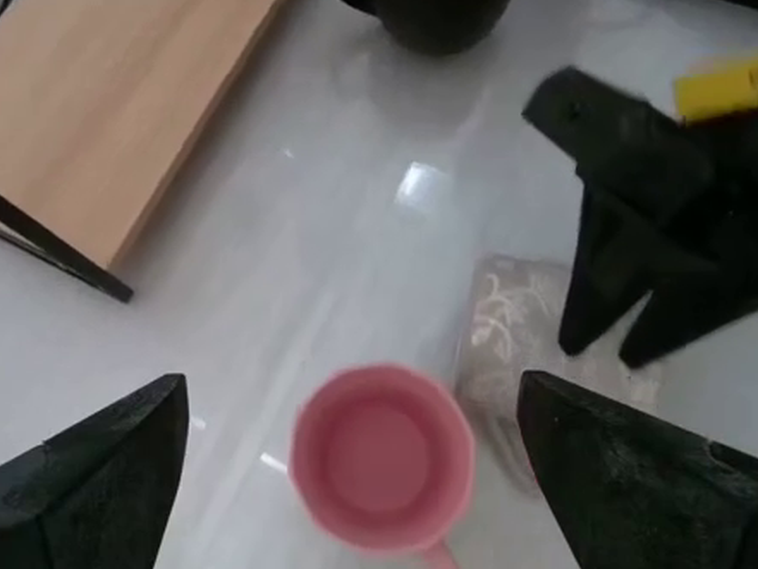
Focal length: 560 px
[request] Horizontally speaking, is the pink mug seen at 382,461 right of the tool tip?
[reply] yes
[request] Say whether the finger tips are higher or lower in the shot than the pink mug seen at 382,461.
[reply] higher
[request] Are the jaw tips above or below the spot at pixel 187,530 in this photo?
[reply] above
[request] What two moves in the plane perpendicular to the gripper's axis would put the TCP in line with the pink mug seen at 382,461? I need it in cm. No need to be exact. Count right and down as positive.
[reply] [3, 13]
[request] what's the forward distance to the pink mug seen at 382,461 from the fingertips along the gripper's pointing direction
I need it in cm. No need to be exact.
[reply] 16
